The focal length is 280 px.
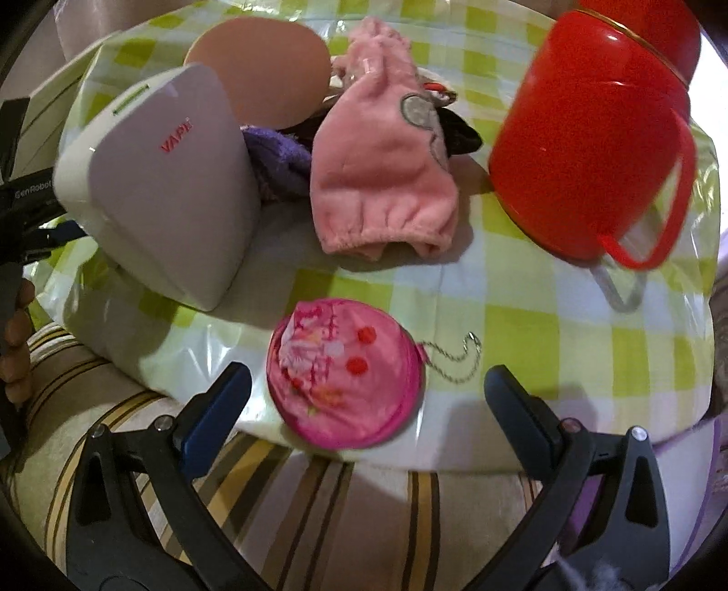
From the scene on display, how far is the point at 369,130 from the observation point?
12.3 cm

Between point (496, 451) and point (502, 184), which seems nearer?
point (496, 451)

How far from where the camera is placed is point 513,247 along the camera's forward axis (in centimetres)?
17.2

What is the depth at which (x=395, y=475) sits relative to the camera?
0.370ft

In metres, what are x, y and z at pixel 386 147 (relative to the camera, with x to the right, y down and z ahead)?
(0.009, -0.066, 0.125)

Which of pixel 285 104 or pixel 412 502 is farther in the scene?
pixel 285 104

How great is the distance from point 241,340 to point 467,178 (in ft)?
0.639

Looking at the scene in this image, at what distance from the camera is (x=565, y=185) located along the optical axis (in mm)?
129

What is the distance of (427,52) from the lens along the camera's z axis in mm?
325

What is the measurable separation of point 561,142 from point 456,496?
0.196 metres

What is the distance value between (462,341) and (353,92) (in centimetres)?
14.5

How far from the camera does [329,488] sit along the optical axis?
10.6 cm

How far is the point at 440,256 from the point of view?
6.57 inches

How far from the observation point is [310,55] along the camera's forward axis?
0.129 m

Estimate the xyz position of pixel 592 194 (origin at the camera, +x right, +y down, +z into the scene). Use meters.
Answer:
(0.131, -0.052, 0.118)

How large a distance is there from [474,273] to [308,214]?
0.367 feet

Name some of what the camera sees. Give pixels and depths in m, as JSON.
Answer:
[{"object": "white plastic appliance", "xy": [164, 181], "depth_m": 0.085}, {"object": "round pink coin purse", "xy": [345, 372], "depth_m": 0.113}]
